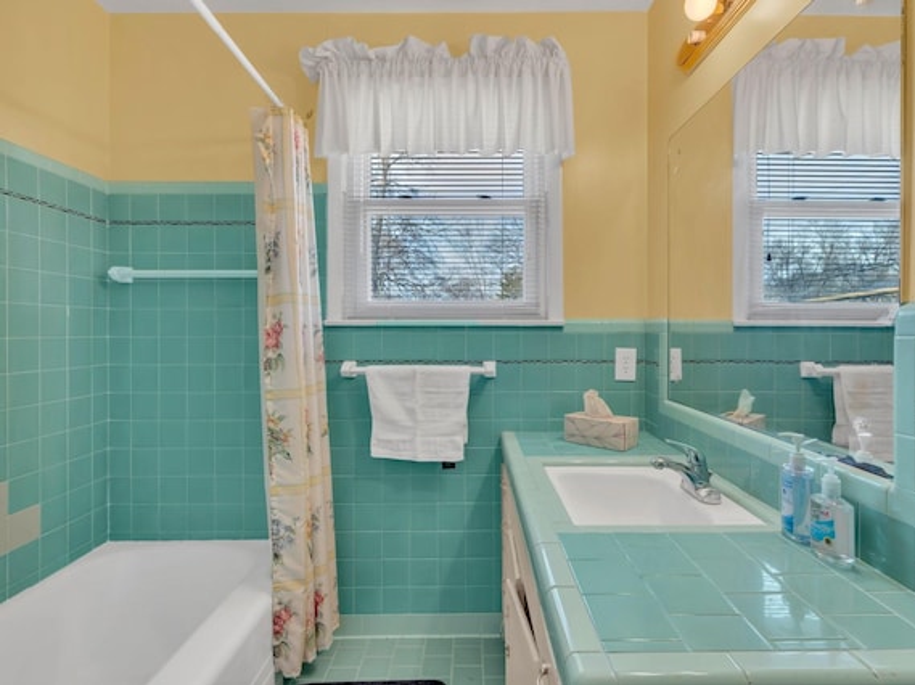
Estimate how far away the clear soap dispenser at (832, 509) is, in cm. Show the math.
Endpoints: (830, 463), (832, 562)
Physical size ≈ 16.9 cm
Apparent size = √((832 − 830)² + (562 − 463)²) = 99 px
Focal length ≈ 560 px
Depth = focal length × physical size ÷ apparent size = 560 × 16.9 ÷ 99 = 95.6 cm
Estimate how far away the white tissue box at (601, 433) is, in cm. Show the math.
Endpoints: (563, 427), (639, 435)
Physical size ≈ 25.0 cm
Apparent size = √((639 − 563)² + (435 − 427)²) = 76 px
Depth = focal length × physical size ÷ apparent size = 560 × 25.0 ÷ 76 = 184.2 cm
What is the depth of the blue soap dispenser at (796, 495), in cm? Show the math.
Endpoints: (797, 432), (798, 543)
Physical size ≈ 20.6 cm
Apparent size = √((798 − 797)² + (543 − 432)²) = 111 px
Depth = focal length × physical size ÷ apparent size = 560 × 20.6 ÷ 111 = 103.9 cm
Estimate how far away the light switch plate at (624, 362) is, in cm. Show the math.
Endpoints: (625, 347), (625, 381)
Physical size ≈ 13.2 cm
Apparent size = 381 − 347 = 34 px
Depth = focal length × physical size ÷ apparent size = 560 × 13.2 ÷ 34 = 217.4 cm
